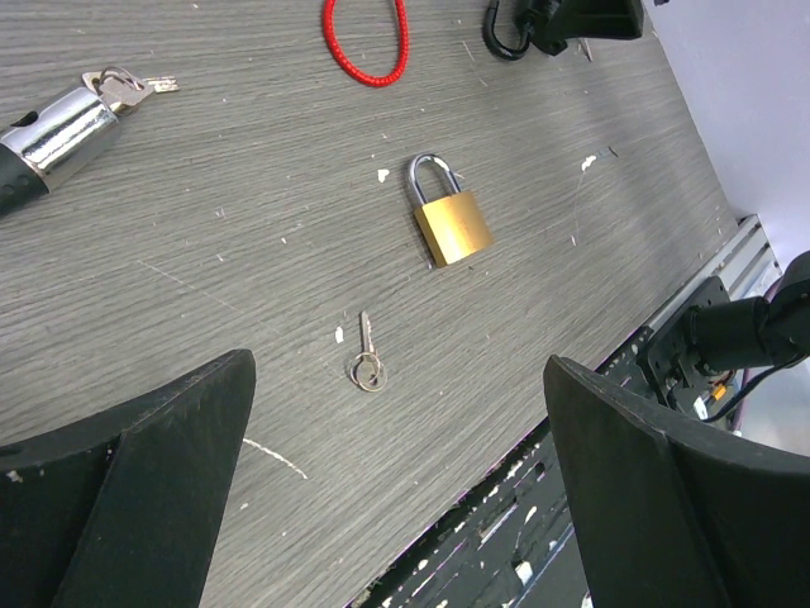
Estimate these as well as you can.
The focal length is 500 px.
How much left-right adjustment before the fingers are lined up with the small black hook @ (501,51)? Compared with the fingertips, the small black hook @ (501,51) sits off to the side by 0.078m right.
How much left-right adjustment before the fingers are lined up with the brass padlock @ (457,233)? Compared with the fingertips, the brass padlock @ (457,233) sits off to the side by 0.034m right.
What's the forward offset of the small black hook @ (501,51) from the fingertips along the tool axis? Depth-wise, along the approach, the small black hook @ (501,51) lies in front of the fingers by 0.328m.
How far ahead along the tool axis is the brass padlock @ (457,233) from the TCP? Ignoring sideways offset, the brass padlock @ (457,233) is ahead of the fingertips along the gripper's pointing direction by 0.148m.
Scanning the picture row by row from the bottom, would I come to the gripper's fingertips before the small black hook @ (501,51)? Yes.
